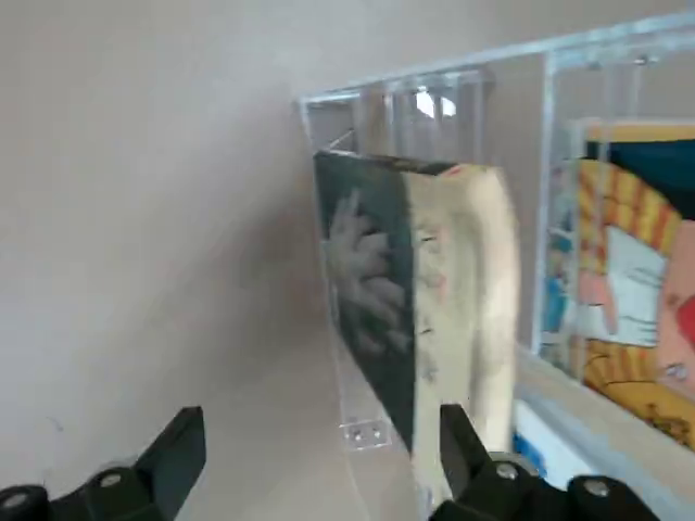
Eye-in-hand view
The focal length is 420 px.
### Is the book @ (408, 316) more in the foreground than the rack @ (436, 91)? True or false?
True

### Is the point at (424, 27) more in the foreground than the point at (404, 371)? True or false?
False

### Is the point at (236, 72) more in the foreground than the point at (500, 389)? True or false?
False

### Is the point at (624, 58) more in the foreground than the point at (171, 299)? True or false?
True

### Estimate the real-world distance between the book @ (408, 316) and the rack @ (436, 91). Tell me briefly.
A straight line from the book @ (408, 316) to the rack @ (436, 91) would be 201 millimeters long.

